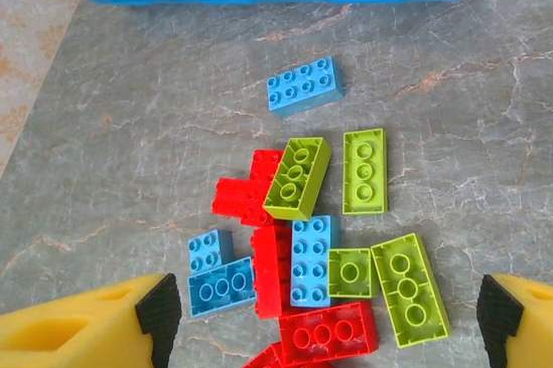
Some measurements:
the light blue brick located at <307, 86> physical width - 3.7 cm.
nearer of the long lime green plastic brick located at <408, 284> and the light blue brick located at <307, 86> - The long lime green plastic brick.
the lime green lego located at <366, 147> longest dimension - 6.3 cm.
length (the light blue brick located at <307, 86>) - 6.7 cm.
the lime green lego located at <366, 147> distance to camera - 30.4 cm.
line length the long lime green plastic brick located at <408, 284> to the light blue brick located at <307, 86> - 17.3 cm.
